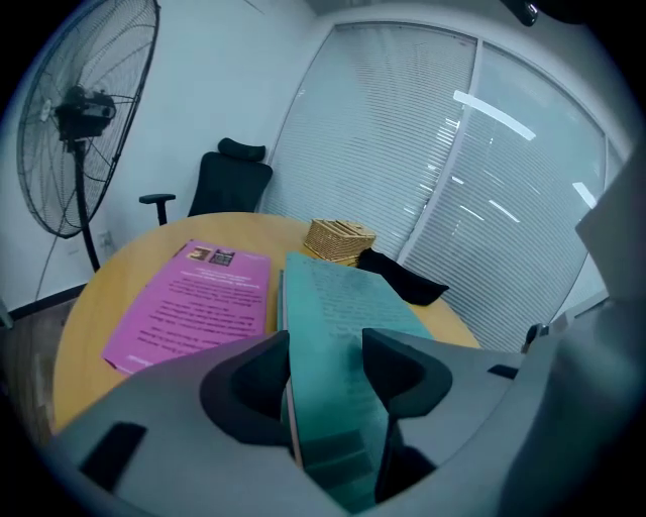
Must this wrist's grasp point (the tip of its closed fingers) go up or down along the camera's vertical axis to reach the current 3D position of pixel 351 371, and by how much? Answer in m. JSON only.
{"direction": "down", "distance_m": 0.020}

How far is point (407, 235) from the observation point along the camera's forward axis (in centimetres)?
68.5

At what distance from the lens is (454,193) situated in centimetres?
53.2

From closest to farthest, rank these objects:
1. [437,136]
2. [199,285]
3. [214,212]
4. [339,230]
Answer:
1. [199,285]
2. [339,230]
3. [437,136]
4. [214,212]

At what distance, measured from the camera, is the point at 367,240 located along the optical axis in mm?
549

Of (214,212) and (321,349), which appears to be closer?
(321,349)

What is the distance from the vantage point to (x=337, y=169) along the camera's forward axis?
76.2 centimetres

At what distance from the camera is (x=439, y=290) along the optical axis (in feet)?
1.405

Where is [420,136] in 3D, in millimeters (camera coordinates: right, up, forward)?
(456, 574, 533)

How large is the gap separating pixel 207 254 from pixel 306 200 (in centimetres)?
77.1

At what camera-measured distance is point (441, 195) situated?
566mm

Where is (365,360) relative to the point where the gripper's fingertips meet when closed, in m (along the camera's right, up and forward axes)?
(0.019, -0.012, -0.026)

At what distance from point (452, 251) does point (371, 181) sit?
52.2 centimetres

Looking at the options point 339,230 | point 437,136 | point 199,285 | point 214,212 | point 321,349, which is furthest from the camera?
point 214,212

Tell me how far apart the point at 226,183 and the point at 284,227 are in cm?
67.3

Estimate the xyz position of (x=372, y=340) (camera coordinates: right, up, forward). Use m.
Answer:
(0.028, -0.048, 0.080)

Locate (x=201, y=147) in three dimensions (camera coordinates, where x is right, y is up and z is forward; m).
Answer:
(-0.784, 0.707, 0.687)

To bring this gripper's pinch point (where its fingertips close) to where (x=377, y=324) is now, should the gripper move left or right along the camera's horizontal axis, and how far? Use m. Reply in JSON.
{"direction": "right", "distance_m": 0.037}

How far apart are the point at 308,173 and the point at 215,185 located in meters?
0.607

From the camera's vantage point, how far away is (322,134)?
2.450ft

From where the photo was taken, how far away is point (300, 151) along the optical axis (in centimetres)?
83.8

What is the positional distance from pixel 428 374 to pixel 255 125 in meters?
1.322

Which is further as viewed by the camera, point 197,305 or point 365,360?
point 197,305

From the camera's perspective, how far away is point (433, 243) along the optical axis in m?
0.630

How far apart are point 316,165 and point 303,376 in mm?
961

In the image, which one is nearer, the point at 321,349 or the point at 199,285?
the point at 321,349

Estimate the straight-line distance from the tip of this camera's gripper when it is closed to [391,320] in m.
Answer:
0.056
